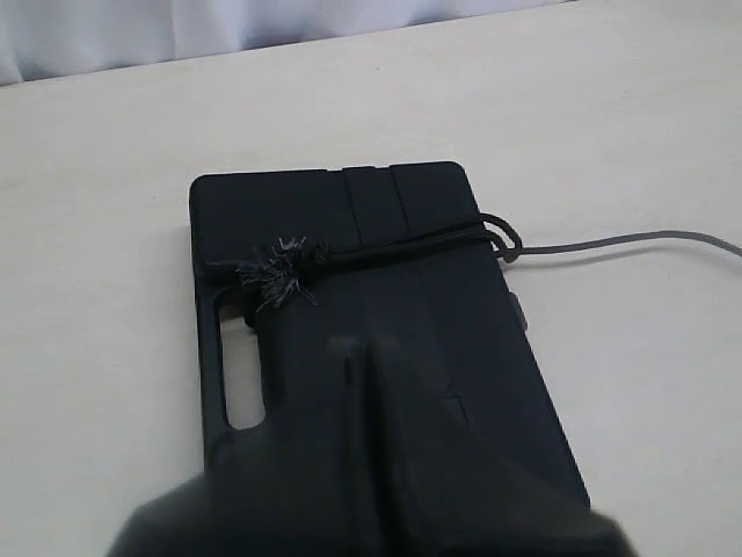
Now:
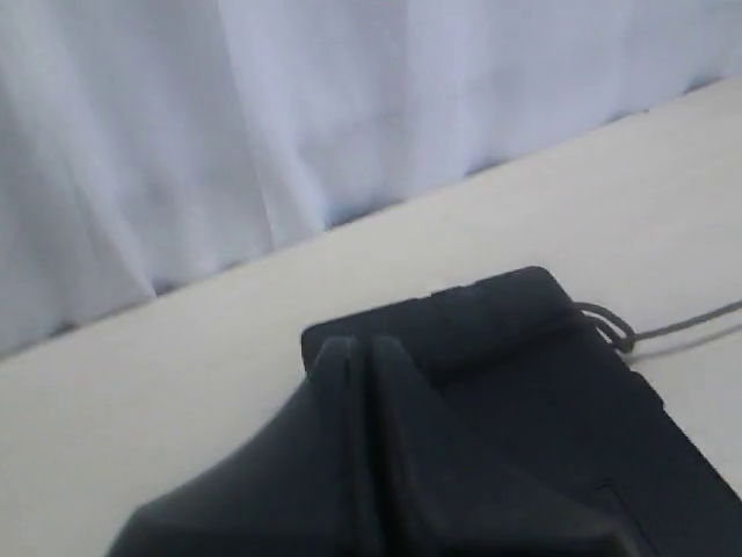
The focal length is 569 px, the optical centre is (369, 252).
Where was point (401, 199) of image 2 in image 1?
[333, 33]
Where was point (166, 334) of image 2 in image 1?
[34, 135]
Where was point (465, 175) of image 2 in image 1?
[406, 24]
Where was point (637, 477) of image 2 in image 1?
[486, 394]
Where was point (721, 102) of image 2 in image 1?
[678, 9]
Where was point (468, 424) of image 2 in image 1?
[350, 315]
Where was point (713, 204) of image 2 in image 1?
[632, 125]
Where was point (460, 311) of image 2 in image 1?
[368, 196]
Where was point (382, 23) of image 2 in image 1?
out of view
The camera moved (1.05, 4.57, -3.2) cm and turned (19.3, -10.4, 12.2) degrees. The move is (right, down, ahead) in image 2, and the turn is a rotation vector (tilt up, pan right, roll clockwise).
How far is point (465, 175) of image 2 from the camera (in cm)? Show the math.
In image 1: (406, 24)
Lens distortion: small
Corrected for the turn = (406, 24) rotated by (-19.3, 10.4, -12.2) degrees = (478, 210)
Parallax in y = 210 - 175 = 35 px
Pixels from centre = 210 - 252 = -42 px
Depth = (focal length · move down - pixels from centre · move ahead) / parallax = (569 · 4.57 - (-42) · (-3.2)) / 35 = (2600.33 - 134.4) / 35 = 2465.93 / 35 = 70.5 cm
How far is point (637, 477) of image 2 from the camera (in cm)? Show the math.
In image 1: (486, 394)
Lens distortion: small
Corrected for the turn = (486, 394) rotated by (-19.3, 10.4, -12.2) degrees = (686, 594)
Parallax in y = 594 - 477 = 117 px
Pixels from centre = 594 - 252 = 342 px
Depth = (focal length · move down - pixels from centre · move ahead) / parallax = (569 · 4.57 - 342 · (-3.2)) / 117 = (2600.33 - (-1094.4)) / 117 = 3694.73 / 117 = 31.6 cm
